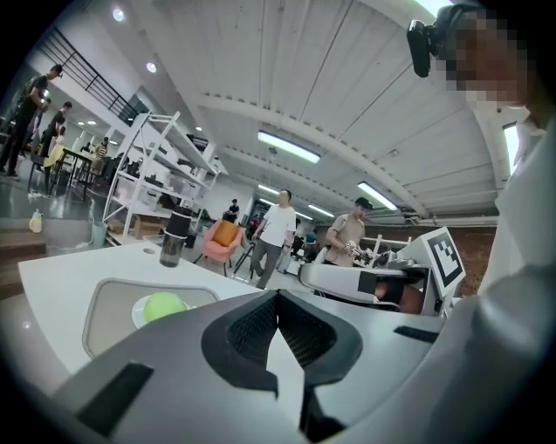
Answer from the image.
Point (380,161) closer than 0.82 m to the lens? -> No.
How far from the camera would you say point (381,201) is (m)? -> 2.502 m.
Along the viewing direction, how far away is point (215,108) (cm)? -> 179.7 cm.
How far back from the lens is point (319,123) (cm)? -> 180.7 cm.
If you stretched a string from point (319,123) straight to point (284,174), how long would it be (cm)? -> 212.5 cm.
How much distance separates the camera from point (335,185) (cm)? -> 365.0 cm.
